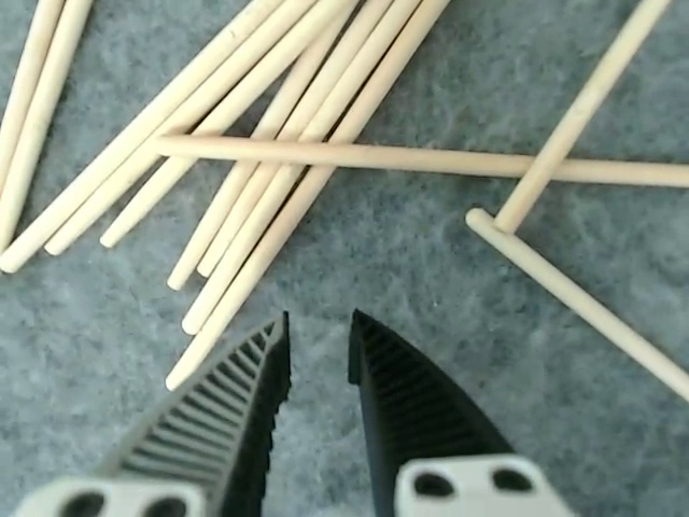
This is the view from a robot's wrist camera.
<question>Estimate the camera's range to point (291, 133). Tell me briefly.</question>
<answer>12.7 cm, roughly.</answer>
<question>Camera distance of point (626, 178)? Tell me briefly.</question>
<answer>12.2 cm.</answer>
<question>What depth would a depth sensor at the camera report for point (568, 221)? Tell me briefly.</question>
<answer>Around 12.7 cm.</answer>
<question>Point (670, 424) is less than 20 cm from camera, true?</question>
<answer>Yep</answer>
<question>What's the z-distance of point (92, 277) from the camera? Tell me briefly.</question>
<answer>14.0 cm or so.</answer>
